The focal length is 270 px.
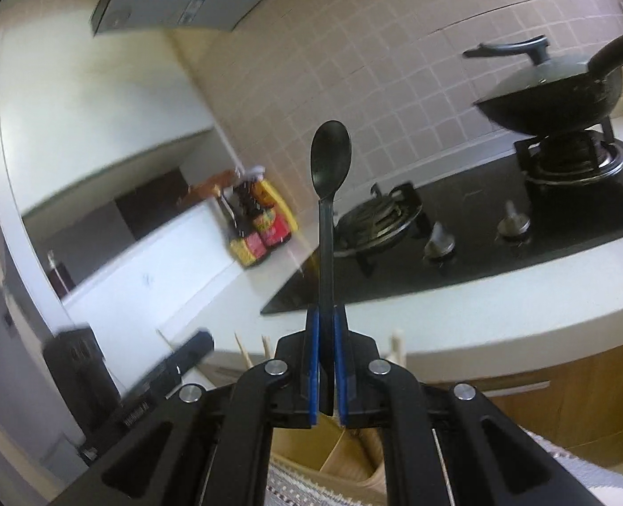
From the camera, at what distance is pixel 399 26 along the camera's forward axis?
0.493 m

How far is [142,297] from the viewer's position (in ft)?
1.984

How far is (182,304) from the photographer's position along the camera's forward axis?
2.263ft

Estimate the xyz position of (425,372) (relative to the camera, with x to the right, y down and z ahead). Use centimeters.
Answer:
(10.4, 11.2, 22.0)

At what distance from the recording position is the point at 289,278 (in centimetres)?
54.5

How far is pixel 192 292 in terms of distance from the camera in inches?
28.57

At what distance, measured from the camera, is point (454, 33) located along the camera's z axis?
438mm

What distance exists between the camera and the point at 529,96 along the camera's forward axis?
21.2 cm

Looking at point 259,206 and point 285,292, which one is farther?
point 259,206

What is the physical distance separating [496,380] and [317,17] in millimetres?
889

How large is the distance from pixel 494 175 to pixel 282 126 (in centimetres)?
64.5

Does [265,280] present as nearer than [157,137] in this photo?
Yes

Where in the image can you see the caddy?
(322, 448)

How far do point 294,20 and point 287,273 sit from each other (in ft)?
2.400

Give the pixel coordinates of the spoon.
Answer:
[331, 155]

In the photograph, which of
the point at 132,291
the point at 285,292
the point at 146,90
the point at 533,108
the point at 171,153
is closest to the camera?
the point at 533,108

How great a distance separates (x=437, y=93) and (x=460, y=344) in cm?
63.2

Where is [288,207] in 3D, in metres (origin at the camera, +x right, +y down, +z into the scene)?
(-0.082, -0.164, 0.973)

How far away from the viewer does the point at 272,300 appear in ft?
1.606
